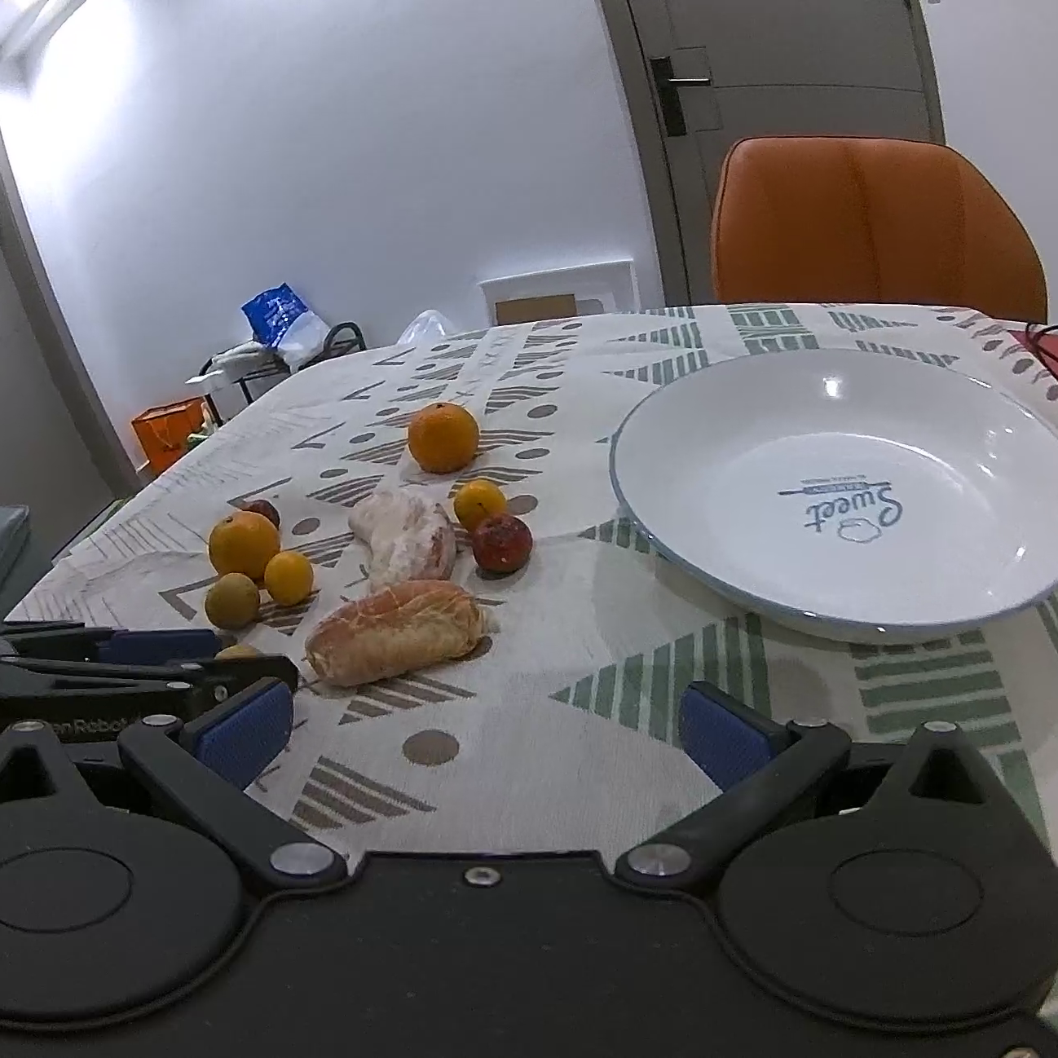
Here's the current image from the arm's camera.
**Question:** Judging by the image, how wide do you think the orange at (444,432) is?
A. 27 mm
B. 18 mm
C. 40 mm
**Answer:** C

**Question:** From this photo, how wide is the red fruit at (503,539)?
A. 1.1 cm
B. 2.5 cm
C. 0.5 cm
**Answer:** B

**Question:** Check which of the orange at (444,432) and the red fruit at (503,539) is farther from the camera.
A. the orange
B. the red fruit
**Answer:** A

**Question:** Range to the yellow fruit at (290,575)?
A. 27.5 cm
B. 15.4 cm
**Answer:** A

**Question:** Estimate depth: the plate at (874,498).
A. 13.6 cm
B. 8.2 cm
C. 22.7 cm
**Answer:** C

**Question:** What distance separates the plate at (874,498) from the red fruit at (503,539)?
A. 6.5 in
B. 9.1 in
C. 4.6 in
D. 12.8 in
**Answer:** A

